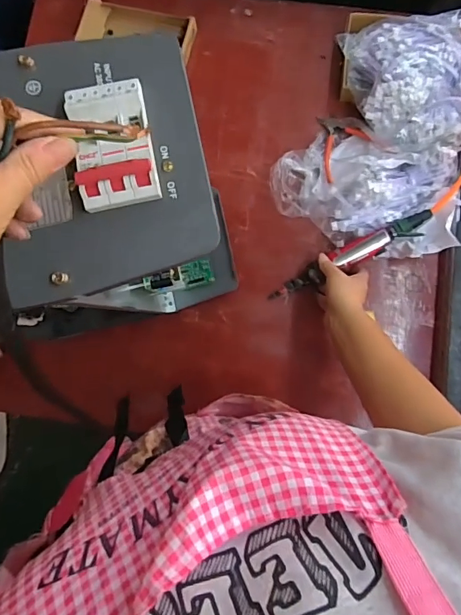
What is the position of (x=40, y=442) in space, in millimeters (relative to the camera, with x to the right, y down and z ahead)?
(-578, 402, 1476)

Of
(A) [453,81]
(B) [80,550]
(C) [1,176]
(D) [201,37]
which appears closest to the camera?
(C) [1,176]

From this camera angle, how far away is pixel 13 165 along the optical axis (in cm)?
24.2

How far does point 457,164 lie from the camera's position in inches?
25.97

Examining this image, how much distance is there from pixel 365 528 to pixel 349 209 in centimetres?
53.2

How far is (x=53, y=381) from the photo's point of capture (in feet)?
2.393

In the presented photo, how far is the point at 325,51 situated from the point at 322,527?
2.497 ft

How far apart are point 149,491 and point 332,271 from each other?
42.1 cm

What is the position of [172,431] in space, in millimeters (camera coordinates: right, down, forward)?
(-56, 120, 464)

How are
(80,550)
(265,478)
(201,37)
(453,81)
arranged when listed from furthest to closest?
1. (201,37)
2. (453,81)
3. (80,550)
4. (265,478)

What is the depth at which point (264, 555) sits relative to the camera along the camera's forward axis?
0.823 feet

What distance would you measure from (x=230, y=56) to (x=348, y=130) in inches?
9.99

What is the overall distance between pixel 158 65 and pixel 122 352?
49.9 centimetres

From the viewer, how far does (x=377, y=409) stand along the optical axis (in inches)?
20.59

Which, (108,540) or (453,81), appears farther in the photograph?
(453,81)

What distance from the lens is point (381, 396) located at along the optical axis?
519 millimetres

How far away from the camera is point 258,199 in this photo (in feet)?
2.439

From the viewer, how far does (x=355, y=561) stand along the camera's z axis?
0.232 meters

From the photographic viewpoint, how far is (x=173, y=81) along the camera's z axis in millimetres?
325

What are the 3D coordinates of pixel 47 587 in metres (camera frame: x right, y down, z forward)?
(-0.098, 0.150, 0.271)

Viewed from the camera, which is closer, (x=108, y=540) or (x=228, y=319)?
(x=108, y=540)

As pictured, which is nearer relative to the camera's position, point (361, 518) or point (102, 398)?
point (361, 518)

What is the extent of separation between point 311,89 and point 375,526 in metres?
0.706
